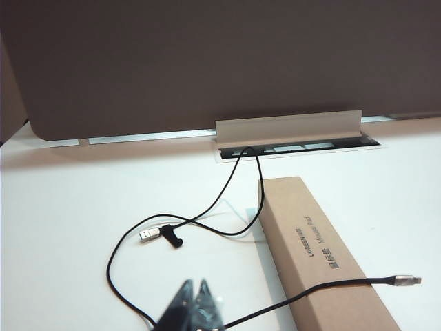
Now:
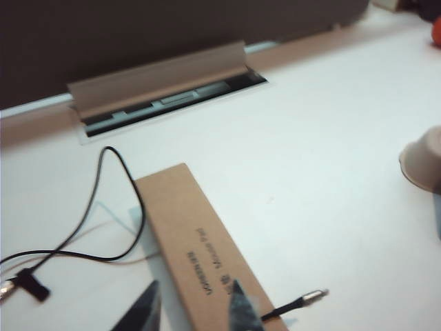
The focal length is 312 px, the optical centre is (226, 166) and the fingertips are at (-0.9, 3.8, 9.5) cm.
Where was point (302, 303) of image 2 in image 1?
[394, 280]
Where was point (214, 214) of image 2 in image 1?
[321, 211]
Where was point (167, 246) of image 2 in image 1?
[279, 221]
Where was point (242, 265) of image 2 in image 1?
[341, 245]
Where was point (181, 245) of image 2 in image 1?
[291, 223]
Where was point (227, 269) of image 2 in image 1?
[327, 246]
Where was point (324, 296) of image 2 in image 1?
[416, 283]
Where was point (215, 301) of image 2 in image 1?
[316, 261]
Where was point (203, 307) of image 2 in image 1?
[305, 263]
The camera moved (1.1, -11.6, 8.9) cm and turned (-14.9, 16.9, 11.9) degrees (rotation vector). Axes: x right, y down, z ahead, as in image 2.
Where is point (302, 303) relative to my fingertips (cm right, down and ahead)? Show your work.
Same point in image 1: (394, 280)
Lens distortion: small
With the camera's turn undone = (394, 280) rotated by (14.9, -16.9, -11.9) degrees = (293, 165)
Shift in y = 165 - 303 = -138 px
Pixels from centre = 165 - 166 = -1 px
Depth = (focal length × move down - pixels from centre × move ahead) / shift = (312 × (-11.6) - (-1) × 8.9) / (-138) = (-3619.2 - (-8.9)) / (-138) = -3610.3 / (-138) = 26.2 cm
Right of the camera = (x - centre x) × depth / focal length = (302 - 226) × 26.2 / 312 = 6.4 cm
Down from the camera = (y - centre y) × depth / focal length = (303 - 166) × 26.2 / 312 = 11.5 cm
Offset = (right, down, depth) - fingertips = (6.4, 11.5, 26.2) - (-0.9, 3.8, 9.5) = (7.3, 7.7, 16.7) cm
Between the fingers? no
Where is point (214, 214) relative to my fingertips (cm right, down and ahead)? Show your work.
Same point in image 1: (321, 211)
Lens distortion: small
With the camera's turn undone = (321, 211) rotated by (14.9, -16.9, -11.9) degrees = (225, 119)
Shift in y = 119 - 214 = -95 px
Pixels from centre = 119 - 166 = -47 px
Depth = (focal length × move down - pixels from centre × move ahead) / shift = (312 × (-11.6) - (-47) × 8.9) / (-95) = (-3619.2 - (-418.3)) / (-95) = -3200.9 / (-95) = 33.7 cm
Right of the camera = (x - centre x) × depth / focal length = (214 - 226) × 33.7 / 312 = -1.3 cm
Down from the camera = (y - centre y) × depth / focal length = (214 - 166) × 33.7 / 312 = 5.2 cm
Offset = (right, down, depth) - fingertips = (-1.3, 5.2, 33.7) - (-0.9, 3.8, 9.5) = (-0.4, 1.4, 24.2) cm
Between the fingers? no
